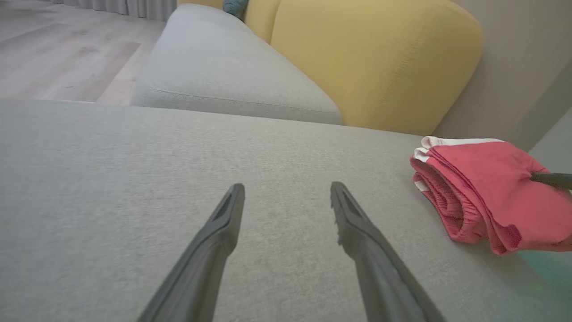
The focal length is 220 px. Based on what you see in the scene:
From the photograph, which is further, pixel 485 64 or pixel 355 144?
pixel 485 64

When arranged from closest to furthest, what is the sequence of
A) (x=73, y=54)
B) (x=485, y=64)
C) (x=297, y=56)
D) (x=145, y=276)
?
(x=145, y=276) → (x=485, y=64) → (x=297, y=56) → (x=73, y=54)

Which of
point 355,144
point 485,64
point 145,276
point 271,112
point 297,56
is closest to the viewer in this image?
point 145,276

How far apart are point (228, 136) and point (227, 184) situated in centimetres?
10.0

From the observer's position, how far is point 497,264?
228mm

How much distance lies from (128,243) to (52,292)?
1.75 inches

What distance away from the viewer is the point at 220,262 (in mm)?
72

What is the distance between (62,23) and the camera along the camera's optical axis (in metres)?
1.763

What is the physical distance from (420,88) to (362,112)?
0.162m

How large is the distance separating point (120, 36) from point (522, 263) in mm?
2731

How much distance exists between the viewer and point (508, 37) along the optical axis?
1.853 ft

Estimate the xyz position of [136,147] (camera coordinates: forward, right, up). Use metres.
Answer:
(0.228, -0.159, 0.024)

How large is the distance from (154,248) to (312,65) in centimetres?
93.3

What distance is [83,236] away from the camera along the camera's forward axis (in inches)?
5.65

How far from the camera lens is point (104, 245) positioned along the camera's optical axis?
0.143 metres

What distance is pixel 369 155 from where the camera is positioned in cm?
34.5

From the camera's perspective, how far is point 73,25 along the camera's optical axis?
5.847 ft

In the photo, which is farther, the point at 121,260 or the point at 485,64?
the point at 485,64

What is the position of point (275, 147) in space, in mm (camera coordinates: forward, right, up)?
(294, -14, 31)

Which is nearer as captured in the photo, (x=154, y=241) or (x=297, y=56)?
(x=154, y=241)

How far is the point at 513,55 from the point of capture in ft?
1.832

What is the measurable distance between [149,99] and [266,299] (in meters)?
0.483

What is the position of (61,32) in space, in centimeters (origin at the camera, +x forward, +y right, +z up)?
(157.4, -174.6, 107.4)
